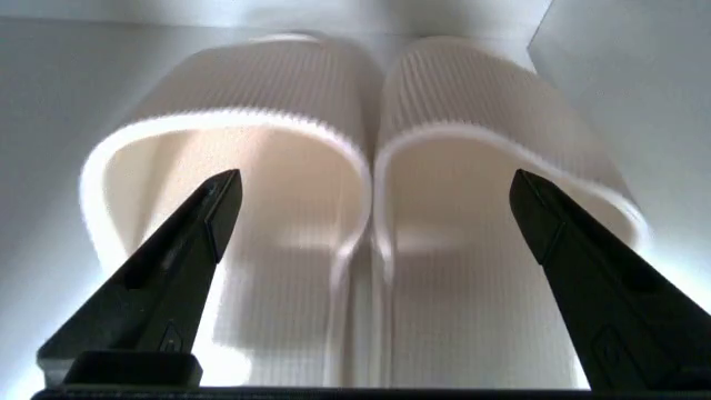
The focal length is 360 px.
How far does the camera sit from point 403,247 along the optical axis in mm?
183

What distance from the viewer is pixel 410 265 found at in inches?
7.01
